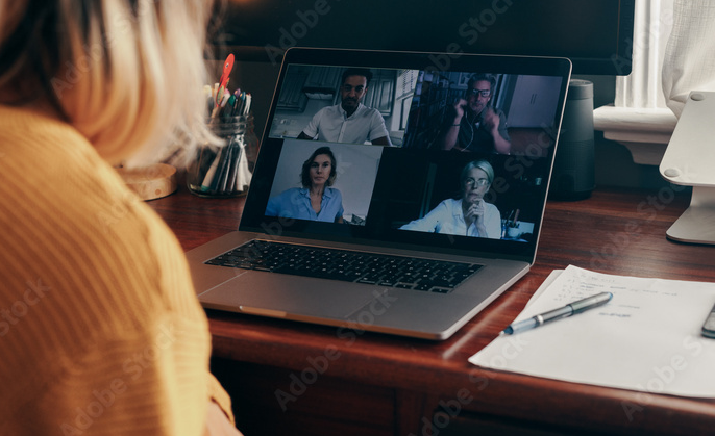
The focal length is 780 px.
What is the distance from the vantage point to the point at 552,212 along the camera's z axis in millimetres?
1060

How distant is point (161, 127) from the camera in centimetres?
55

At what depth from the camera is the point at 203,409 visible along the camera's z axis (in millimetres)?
523

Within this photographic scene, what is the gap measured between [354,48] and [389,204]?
0.97ft

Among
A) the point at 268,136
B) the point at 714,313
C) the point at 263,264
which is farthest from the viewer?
the point at 268,136

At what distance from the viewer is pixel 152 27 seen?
1.74 ft

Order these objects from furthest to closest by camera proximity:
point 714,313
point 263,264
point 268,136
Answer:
1. point 268,136
2. point 263,264
3. point 714,313

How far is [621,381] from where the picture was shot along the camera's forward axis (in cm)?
56

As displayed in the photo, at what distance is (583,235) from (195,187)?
1.95ft

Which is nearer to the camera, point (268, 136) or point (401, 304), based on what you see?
point (401, 304)

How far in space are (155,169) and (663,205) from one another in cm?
77

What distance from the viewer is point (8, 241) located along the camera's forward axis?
1.45 feet

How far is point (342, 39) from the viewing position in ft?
3.72

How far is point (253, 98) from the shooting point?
146 cm

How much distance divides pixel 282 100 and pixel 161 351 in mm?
628

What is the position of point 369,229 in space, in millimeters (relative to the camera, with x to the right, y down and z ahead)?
(15, 14, 944)

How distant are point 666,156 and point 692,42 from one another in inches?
9.2

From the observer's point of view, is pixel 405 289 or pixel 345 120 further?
pixel 345 120

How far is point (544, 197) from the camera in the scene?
0.89 metres

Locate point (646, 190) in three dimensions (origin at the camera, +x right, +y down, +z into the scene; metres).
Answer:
(0.44, -0.04, 1.16)

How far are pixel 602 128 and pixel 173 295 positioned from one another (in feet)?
2.84

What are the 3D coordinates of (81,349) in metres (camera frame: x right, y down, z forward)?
(-0.15, 0.07, 0.45)

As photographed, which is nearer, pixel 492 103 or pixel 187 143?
pixel 492 103
